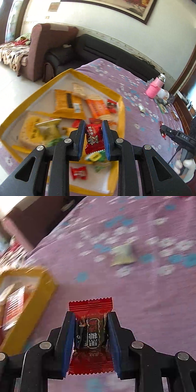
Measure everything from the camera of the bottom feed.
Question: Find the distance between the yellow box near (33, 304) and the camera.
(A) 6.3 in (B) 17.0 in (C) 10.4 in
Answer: (C)

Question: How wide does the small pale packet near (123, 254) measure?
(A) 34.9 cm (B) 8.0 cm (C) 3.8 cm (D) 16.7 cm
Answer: (C)

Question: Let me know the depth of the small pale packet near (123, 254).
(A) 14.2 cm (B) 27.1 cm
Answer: (B)

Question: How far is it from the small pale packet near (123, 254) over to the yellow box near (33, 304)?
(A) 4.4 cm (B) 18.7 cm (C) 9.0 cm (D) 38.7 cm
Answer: (B)

